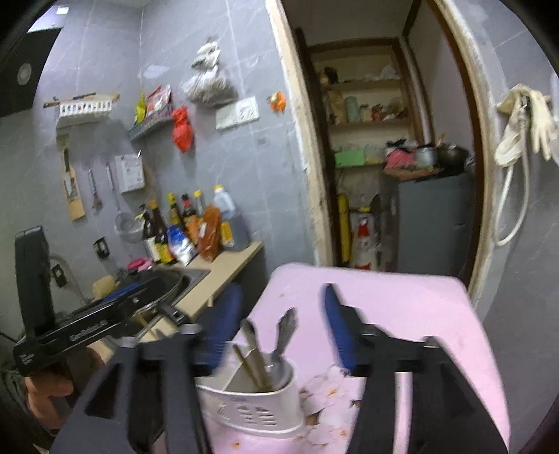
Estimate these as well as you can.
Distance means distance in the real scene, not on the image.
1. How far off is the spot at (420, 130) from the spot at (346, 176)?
Estimated: 0.85 metres.
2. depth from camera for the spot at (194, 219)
0.87 metres.
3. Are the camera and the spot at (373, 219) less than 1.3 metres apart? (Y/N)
N
